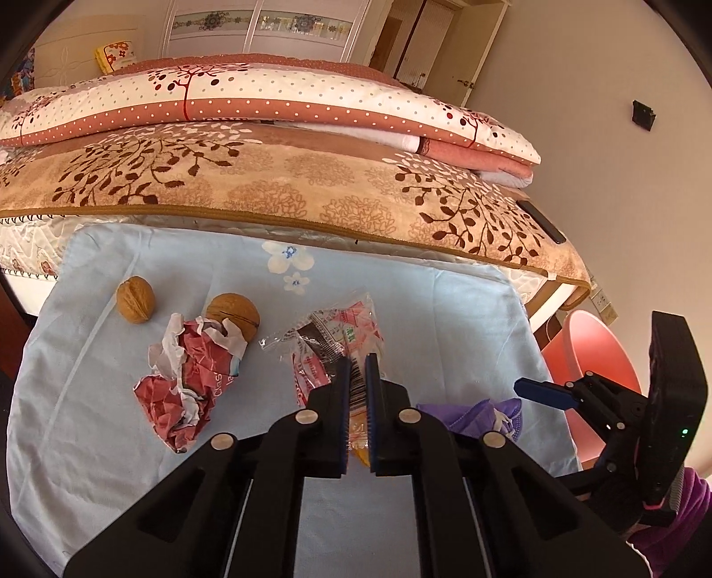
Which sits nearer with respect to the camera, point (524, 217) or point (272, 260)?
point (272, 260)

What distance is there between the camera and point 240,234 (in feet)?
1.080

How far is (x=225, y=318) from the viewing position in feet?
0.497

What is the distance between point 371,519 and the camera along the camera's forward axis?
0.126m

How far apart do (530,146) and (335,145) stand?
0.514m

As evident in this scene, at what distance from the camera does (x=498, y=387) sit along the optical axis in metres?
0.222

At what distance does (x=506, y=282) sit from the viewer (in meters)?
0.319

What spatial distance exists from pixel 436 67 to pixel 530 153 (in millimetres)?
2910

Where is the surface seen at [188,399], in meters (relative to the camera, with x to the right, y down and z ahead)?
(-0.087, 0.054, 0.114)

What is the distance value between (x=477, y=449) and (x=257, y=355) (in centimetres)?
15.7

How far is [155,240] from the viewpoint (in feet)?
0.659

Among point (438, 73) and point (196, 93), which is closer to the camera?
point (196, 93)

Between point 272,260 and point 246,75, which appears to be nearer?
point 272,260

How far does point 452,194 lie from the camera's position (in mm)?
448

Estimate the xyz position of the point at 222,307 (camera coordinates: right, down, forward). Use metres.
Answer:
(-0.088, 0.009, 0.165)

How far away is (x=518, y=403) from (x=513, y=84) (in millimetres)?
2378

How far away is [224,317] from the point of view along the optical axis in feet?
0.527
